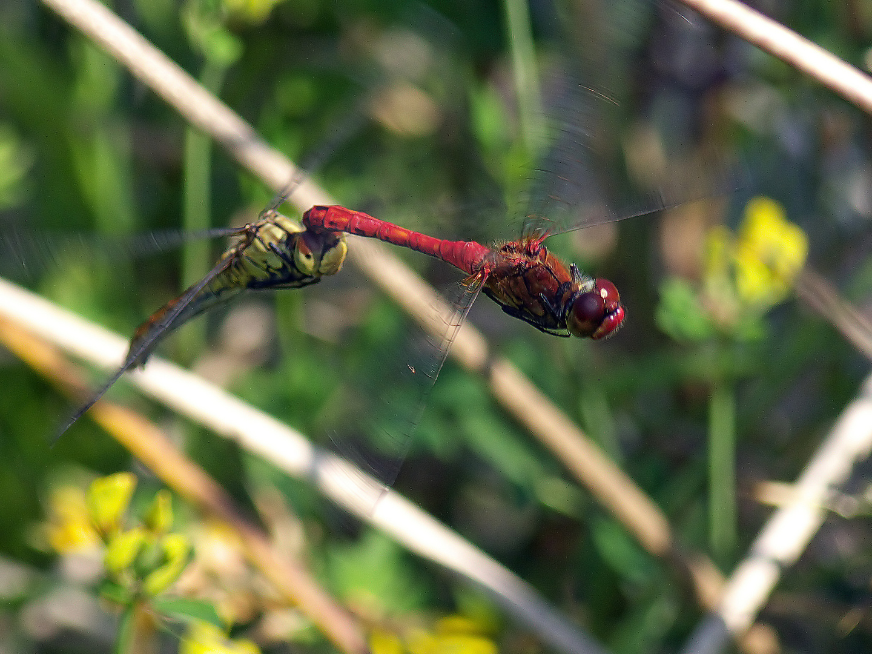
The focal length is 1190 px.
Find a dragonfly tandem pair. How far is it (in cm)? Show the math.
Pixel: (324, 254)
Endpoints: (132, 336), (612, 284)
Size in pixels = √((612 − 132)² + (336 − 284)²) = 483 px
Actual size ≈ 5.2 cm
Depth = focal length × actual size / size in pixels = 1190 × 5.2 / 483 = 12.8 cm
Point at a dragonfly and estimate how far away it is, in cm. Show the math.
Pixel: (501, 273)
Endpoints: (312, 208), (624, 317)
Size in pixels = √((624 − 312)² + (317 − 208)²) = 330 px
Actual size ≈ 3.5 cm
Depth = focal length × actual size / size in pixels = 1190 × 3.5 / 330 = 12.6 cm
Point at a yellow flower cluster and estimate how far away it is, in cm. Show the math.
Pixel: (756, 257)
Endpoints: (717, 297), (786, 217)
Size in pixels = √((786 − 717)² + (297 − 217)²) = 106 px
Actual size ≈ 1.3 cm
Depth = focal length × actual size / size in pixels = 1190 × 1.3 / 106 = 14.6 cm
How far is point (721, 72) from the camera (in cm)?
19.6
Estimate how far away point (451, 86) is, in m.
0.20
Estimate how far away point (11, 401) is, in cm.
17.1
